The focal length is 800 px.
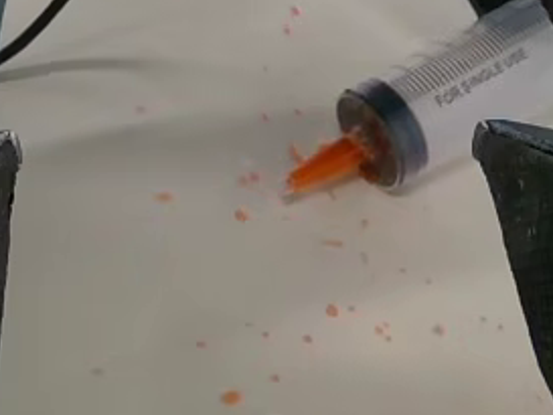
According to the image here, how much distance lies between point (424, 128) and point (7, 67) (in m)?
0.154

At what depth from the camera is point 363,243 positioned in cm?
26.1

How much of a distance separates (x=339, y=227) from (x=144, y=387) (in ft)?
0.275

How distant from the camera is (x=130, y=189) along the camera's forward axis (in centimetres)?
26.3

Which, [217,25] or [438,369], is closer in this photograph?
[438,369]

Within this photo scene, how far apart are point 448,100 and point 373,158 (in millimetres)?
31

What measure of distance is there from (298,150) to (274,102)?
0.085 feet

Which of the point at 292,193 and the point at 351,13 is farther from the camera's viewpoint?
the point at 351,13

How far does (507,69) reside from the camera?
27.7cm

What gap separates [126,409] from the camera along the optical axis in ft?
0.695

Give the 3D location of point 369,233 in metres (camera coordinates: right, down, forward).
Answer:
(0.029, 0.008, 0.265)

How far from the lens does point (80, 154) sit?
27.0 cm

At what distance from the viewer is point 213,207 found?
0.864ft

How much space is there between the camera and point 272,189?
27.1cm

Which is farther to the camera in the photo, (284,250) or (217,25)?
(217,25)

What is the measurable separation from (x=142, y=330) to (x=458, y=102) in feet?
0.416

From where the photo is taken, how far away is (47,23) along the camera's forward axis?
1.007 ft

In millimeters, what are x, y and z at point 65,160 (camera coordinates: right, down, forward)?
(-72, -16, 267)

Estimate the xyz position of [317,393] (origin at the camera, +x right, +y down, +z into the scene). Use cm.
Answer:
(1.0, 4.9, 22.4)

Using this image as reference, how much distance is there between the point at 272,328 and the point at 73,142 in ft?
0.317

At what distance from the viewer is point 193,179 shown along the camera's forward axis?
0.887 feet
